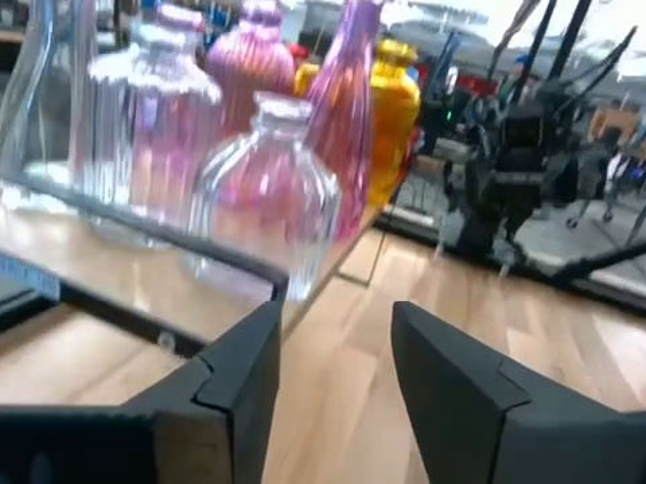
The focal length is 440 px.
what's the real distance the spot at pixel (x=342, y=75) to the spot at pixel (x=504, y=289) ~524 mm
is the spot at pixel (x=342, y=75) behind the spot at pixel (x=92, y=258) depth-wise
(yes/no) yes
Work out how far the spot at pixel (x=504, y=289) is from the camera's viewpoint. ~665 mm
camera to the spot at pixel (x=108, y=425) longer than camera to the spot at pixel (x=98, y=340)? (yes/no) no
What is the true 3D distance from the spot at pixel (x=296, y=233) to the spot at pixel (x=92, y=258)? ~88 mm
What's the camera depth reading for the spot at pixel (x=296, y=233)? ~188 mm
